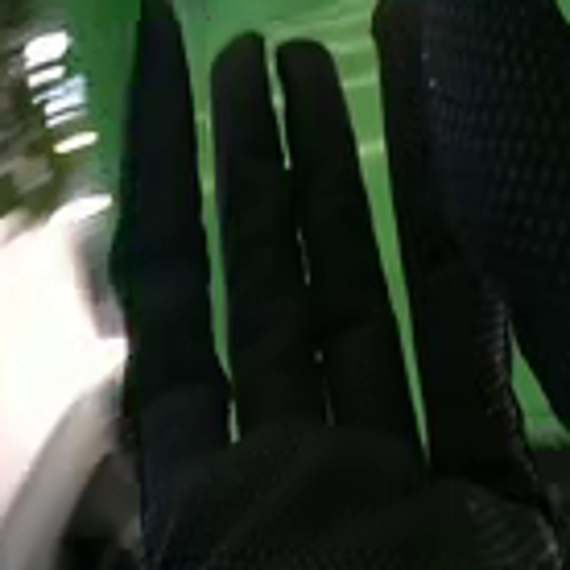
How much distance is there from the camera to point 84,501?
11.237 feet

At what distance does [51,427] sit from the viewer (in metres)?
3.23

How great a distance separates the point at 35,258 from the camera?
10.098ft

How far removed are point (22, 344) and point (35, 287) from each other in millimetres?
209

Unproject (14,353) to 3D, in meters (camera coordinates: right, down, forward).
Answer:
(-1.569, 0.214, 2.963)

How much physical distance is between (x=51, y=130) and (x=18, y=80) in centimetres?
20.1

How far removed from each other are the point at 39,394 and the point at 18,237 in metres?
0.60

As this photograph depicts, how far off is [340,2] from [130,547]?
2.65 meters

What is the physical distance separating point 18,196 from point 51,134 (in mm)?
274

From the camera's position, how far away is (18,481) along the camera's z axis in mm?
3015

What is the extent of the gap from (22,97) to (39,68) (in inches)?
4.67

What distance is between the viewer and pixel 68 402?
11.011 feet

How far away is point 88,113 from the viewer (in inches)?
50.97

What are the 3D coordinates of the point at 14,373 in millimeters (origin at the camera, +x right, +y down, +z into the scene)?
(-1568, 282, 2967)

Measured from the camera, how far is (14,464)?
2982mm

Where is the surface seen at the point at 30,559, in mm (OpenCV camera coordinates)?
(-1510, 920, 3090)

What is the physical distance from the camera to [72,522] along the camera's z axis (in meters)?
3.38

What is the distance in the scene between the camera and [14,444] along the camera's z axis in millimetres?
2979
